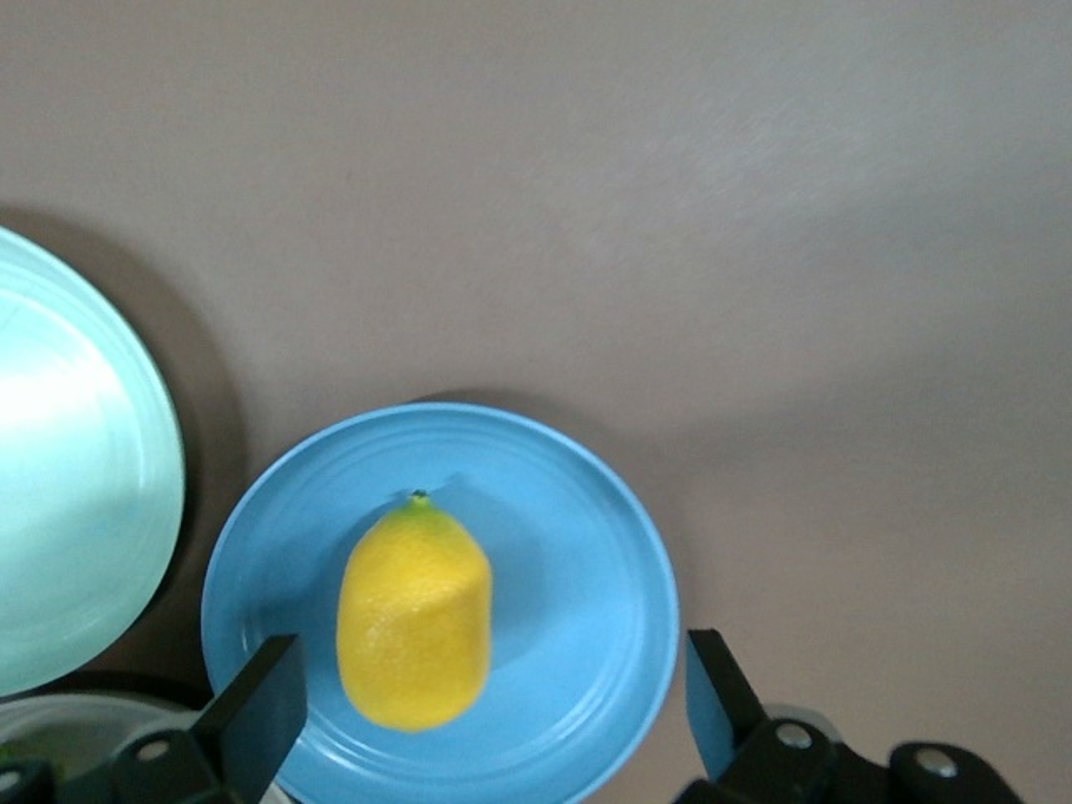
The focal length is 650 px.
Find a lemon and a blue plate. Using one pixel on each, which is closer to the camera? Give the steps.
Lemon: pixel (414, 598), depth ~ 22.8 cm
Blue plate: pixel (587, 595), depth ~ 28.4 cm
Depths: 22.8 < 28.4
Closer: lemon
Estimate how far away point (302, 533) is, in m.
0.270
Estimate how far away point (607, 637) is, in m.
0.285
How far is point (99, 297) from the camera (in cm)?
24.7
